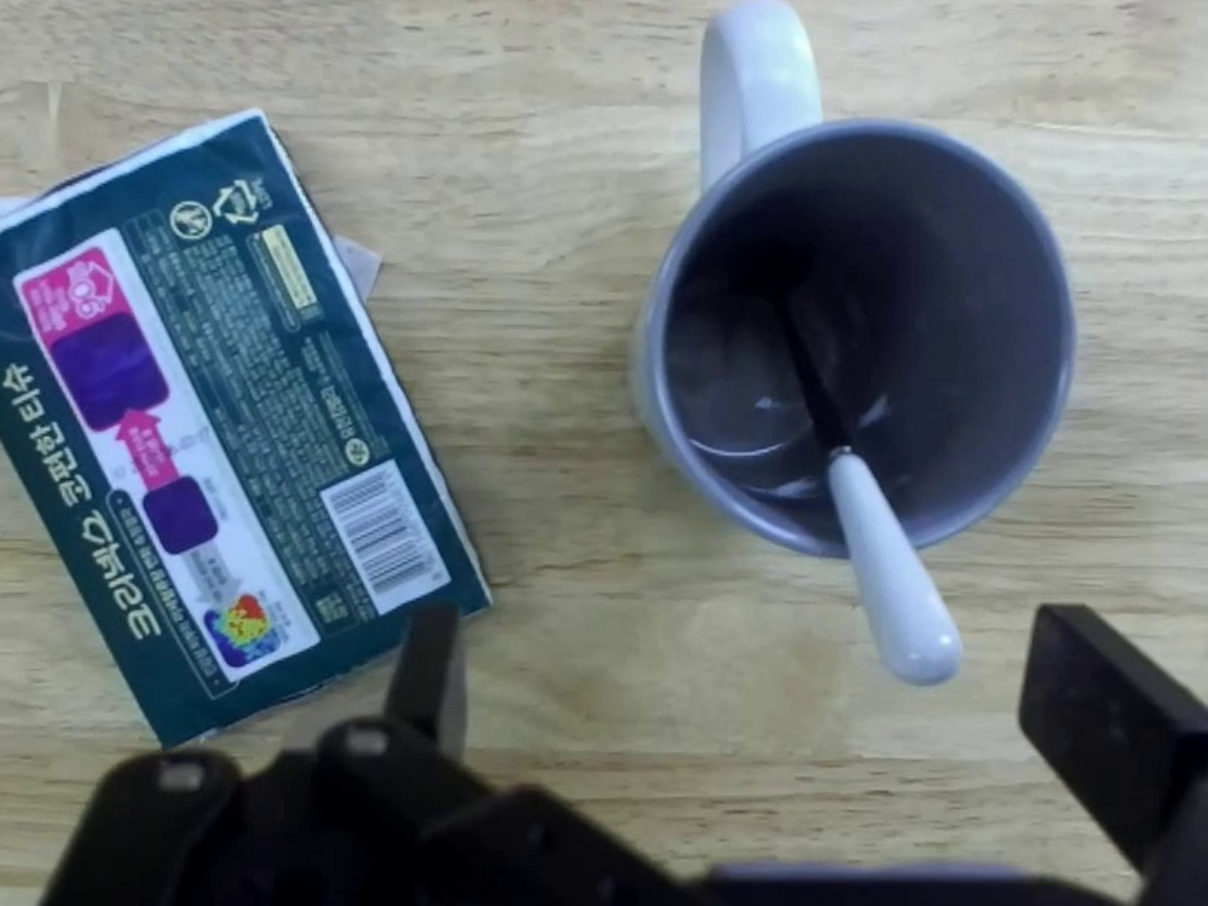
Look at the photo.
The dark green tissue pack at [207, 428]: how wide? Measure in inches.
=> 4.3in.
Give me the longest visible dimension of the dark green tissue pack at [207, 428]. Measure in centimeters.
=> 15.9cm.
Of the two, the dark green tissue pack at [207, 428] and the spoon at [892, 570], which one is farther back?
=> The dark green tissue pack.
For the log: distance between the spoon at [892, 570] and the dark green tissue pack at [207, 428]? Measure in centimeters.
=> 19.7cm.
